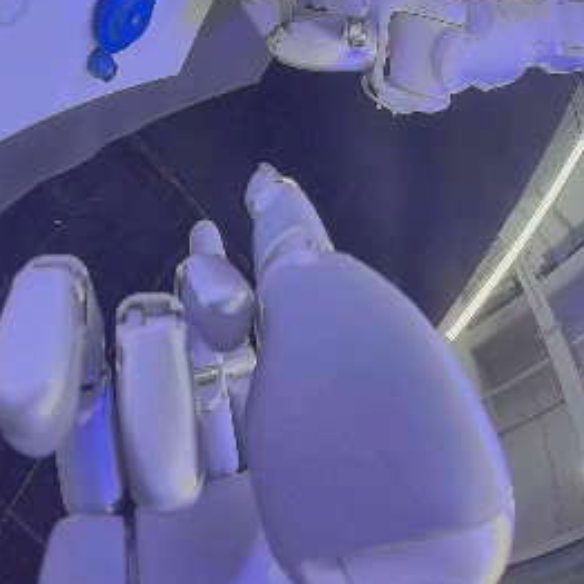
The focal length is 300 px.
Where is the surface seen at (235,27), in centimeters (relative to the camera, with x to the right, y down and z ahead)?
(-8.8, -33.0, 39.7)

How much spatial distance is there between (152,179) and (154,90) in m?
0.444

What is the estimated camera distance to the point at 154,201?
735 mm

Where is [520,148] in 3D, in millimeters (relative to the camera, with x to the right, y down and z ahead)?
(1036, -520, 1078)

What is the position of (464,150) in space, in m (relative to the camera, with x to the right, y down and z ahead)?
(0.707, -0.462, 1.065)

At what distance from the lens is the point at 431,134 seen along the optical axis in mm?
1029

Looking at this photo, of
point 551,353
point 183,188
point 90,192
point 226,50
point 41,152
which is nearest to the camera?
point 41,152

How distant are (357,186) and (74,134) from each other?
97.0 centimetres

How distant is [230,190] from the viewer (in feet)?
2.831

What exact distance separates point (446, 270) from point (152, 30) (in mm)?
1345

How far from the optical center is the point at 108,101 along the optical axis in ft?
0.846

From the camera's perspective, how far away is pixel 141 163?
0.708 metres

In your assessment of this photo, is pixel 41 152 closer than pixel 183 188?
Yes

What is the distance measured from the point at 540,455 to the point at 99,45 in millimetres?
3033

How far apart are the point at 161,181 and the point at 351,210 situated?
67.6cm

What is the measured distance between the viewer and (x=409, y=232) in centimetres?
118.4

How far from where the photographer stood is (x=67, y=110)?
20.8 cm

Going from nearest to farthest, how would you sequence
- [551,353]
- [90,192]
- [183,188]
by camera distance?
[90,192] < [183,188] < [551,353]

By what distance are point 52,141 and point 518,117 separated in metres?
1.546

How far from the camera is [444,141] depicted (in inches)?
41.10

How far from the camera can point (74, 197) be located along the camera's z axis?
0.582 meters

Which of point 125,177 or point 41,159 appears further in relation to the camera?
point 125,177
